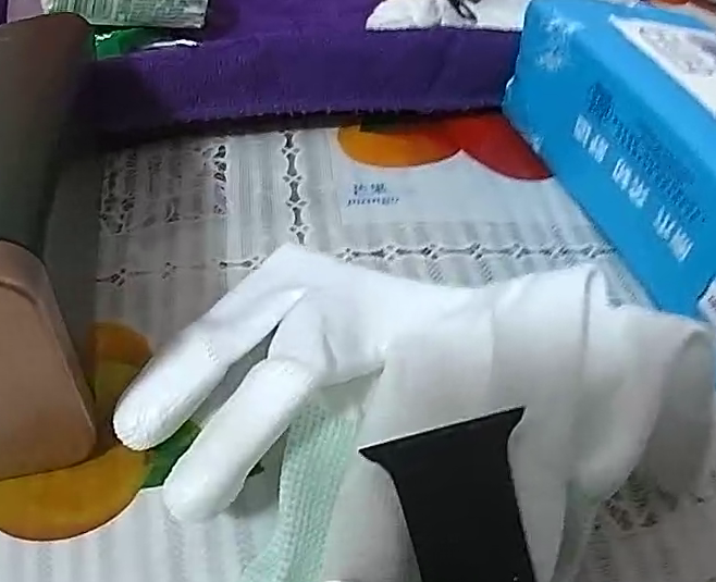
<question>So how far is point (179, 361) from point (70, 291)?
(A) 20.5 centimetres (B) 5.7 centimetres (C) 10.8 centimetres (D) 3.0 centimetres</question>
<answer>D</answer>
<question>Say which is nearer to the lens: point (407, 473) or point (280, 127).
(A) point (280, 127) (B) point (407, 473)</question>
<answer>B</answer>
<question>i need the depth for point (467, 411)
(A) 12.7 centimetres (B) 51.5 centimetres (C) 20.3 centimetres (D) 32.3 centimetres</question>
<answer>A</answer>
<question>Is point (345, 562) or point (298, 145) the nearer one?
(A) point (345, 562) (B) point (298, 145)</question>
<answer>A</answer>
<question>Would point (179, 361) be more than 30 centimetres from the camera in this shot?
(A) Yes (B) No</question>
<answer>B</answer>
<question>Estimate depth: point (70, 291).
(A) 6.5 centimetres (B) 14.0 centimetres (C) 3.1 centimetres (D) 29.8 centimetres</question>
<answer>B</answer>
